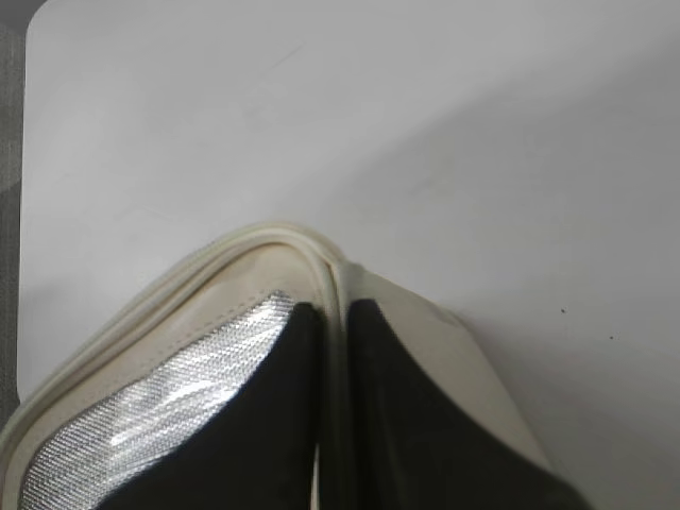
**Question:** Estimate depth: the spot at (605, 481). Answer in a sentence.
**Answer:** In camera coordinates, the spot at (605, 481) has a depth of 189mm.

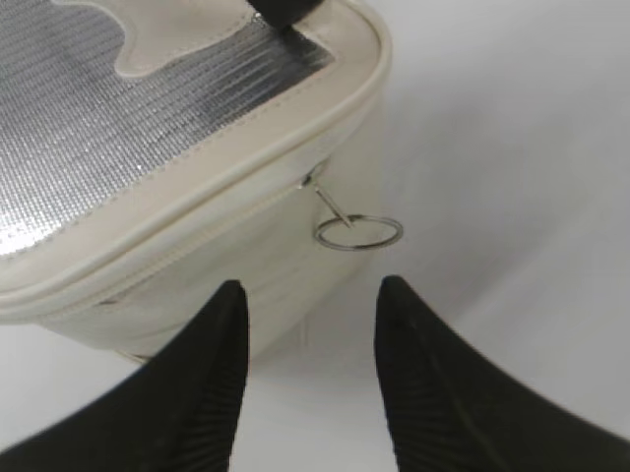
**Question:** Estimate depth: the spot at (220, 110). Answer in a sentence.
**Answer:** In camera coordinates, the spot at (220, 110) has a depth of 131mm.

